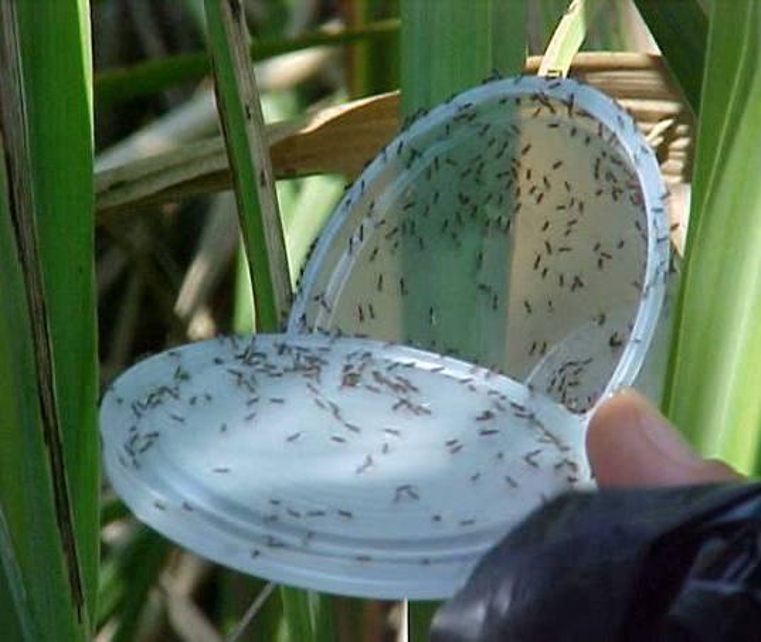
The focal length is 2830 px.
the white plastic container camera distance - 24.5 inches.
d(the white plastic container located at x=398, y=418, point x=462, y=277) - 3.2 inches.
d(point x=656, y=267, point x=560, y=135) - 3.0 inches.
point x=560, y=135 distance from lens - 26.9 inches.
